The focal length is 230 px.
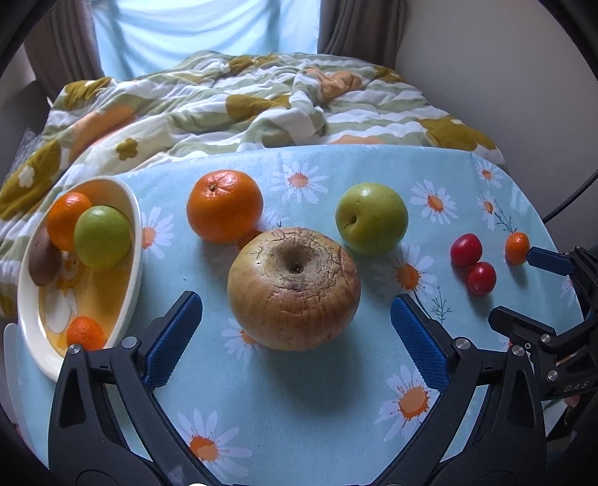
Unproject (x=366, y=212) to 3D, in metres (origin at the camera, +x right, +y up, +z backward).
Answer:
(0.045, 0.011, -0.147)

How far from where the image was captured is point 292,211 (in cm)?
19.8

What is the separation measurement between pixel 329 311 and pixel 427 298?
11.3 cm

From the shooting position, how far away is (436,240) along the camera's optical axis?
190 millimetres

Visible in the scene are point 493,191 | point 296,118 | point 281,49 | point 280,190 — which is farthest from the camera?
point 281,49

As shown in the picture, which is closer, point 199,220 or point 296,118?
point 199,220

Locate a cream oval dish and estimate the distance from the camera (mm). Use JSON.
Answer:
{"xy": [128, 262], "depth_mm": 154}

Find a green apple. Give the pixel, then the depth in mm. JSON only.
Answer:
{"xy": [101, 237], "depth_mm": 125}

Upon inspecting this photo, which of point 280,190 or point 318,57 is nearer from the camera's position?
point 280,190

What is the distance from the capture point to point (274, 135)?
424mm

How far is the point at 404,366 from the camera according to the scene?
13.3cm

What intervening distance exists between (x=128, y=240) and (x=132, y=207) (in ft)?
0.089

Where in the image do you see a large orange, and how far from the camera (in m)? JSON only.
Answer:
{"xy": [224, 205], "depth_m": 0.147}

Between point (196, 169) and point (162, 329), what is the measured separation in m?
0.188

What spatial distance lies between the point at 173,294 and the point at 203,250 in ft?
0.143

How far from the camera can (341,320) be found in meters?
0.102

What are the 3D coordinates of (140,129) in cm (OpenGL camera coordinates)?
(-43.0, 27.1, -47.9)

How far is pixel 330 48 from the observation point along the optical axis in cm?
100.7

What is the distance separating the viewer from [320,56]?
91.9cm

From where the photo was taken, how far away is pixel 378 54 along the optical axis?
102.7 cm
